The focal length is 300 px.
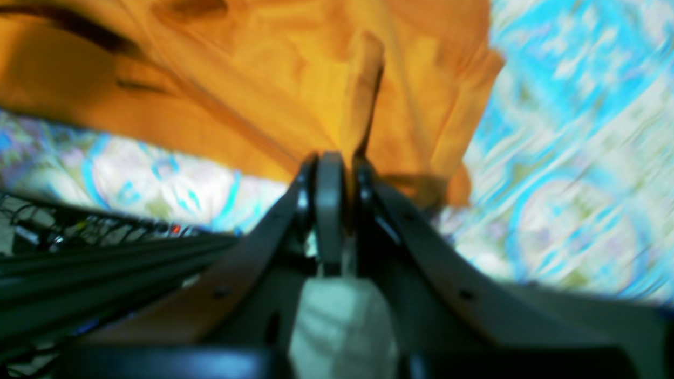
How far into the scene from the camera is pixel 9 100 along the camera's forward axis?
0.171 m

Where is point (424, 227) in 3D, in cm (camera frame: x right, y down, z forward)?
(2.4, 1.0, 8.0)

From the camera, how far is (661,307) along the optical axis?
0.580ft

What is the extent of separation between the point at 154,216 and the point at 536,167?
0.233 meters

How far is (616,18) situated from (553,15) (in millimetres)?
47

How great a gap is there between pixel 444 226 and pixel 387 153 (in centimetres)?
6.3

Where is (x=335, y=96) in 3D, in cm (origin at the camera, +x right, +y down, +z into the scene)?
(-0.1, -4.6, 14.7)

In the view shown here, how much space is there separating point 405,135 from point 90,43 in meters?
0.190

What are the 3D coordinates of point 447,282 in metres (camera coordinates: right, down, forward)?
(0.023, 0.019, 0.060)

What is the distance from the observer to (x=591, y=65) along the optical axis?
19.4 centimetres

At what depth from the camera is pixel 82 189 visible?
6.78 inches

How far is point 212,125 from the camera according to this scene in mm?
173

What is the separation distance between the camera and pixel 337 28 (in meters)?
0.153

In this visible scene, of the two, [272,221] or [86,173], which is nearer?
[272,221]

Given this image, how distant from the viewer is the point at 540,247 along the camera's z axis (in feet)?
0.577

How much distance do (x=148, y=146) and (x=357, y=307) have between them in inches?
6.07

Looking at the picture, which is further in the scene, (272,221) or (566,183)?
(566,183)

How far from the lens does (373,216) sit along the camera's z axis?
9.0 centimetres

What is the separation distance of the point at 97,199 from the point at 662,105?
0.364 metres

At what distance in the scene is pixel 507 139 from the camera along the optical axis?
7.28 inches

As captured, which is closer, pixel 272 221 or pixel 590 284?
pixel 272 221
